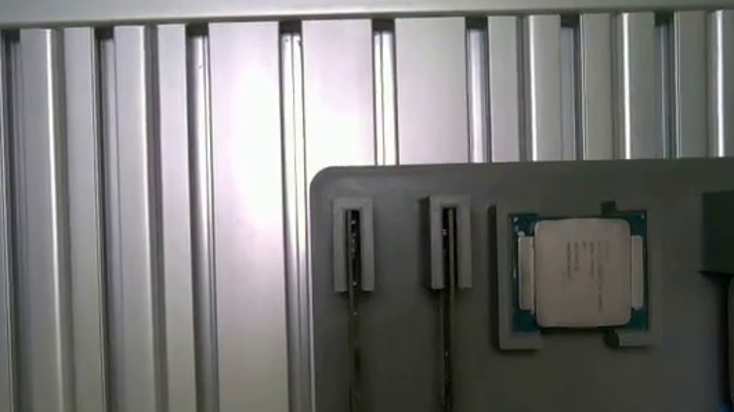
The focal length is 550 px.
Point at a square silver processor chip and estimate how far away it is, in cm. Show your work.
Position in the image: (582, 255)
Endpoints: (582, 219), (582, 326)
Size in the image = 326 - 219 = 107 px
Physical size: about 4.2 cm
Depth = focal length * physical size / size in the image = 550 * 4.2 / 107 = 21.6 cm
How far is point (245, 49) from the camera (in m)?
0.23
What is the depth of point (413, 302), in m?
0.22
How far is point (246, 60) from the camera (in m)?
0.23
